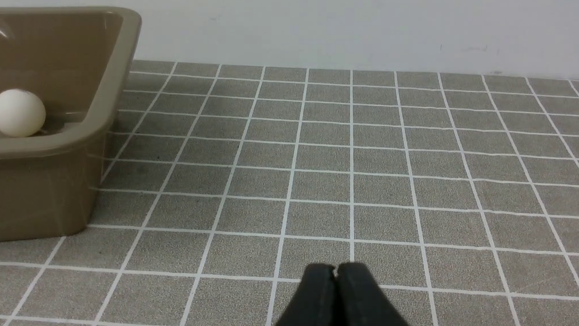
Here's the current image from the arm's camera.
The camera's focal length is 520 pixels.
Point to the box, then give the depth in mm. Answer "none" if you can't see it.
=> column 114, row 67, 364 mm
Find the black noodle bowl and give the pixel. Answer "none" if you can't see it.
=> none
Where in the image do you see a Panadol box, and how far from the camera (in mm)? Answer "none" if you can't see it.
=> none
